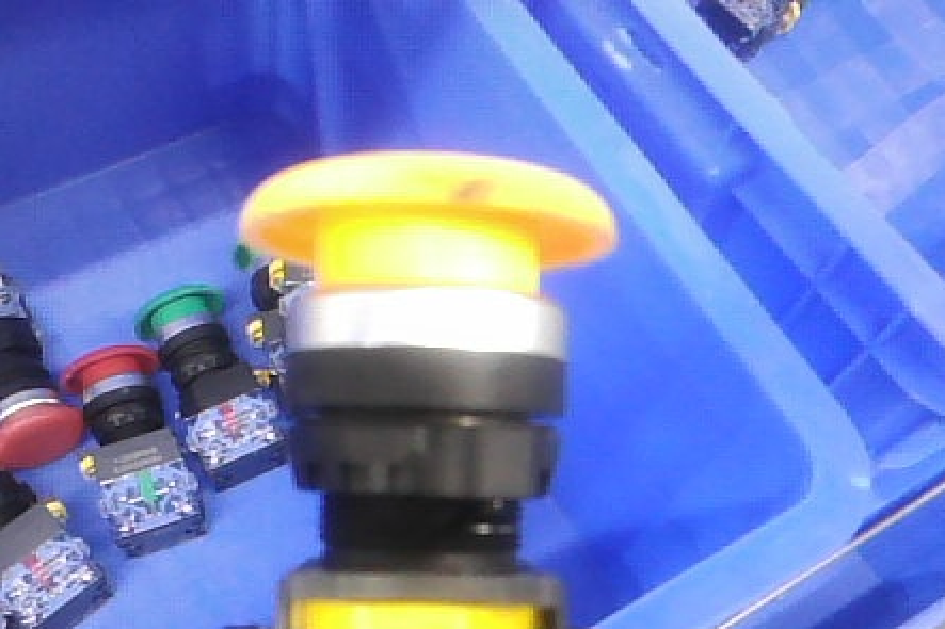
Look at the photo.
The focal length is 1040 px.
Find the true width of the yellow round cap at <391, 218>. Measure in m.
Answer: 0.012 meters
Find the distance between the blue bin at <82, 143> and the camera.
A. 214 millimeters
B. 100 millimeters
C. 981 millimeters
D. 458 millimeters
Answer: D
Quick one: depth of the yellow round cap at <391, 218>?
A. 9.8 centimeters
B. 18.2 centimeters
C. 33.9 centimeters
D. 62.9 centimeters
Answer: A
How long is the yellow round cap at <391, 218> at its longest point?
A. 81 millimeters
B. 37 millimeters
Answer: B
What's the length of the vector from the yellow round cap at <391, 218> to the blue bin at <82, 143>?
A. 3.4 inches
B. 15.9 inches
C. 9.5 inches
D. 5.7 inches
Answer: B
